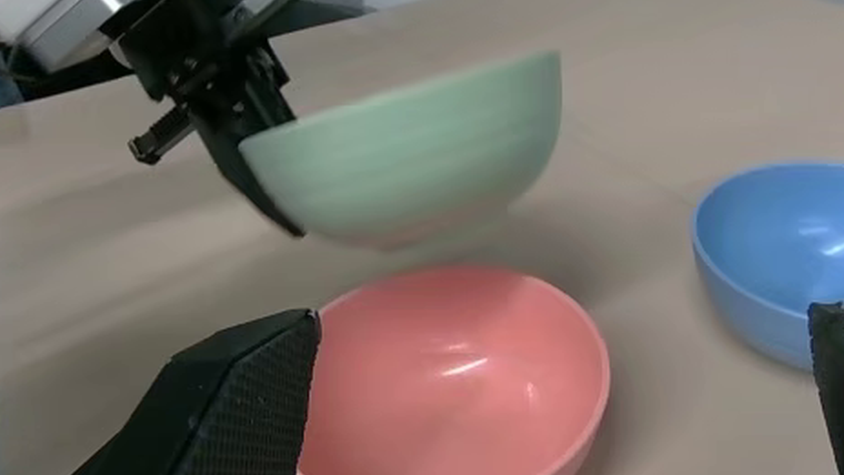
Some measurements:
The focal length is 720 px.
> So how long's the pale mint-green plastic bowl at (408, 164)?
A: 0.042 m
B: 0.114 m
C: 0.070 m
B: 0.114 m
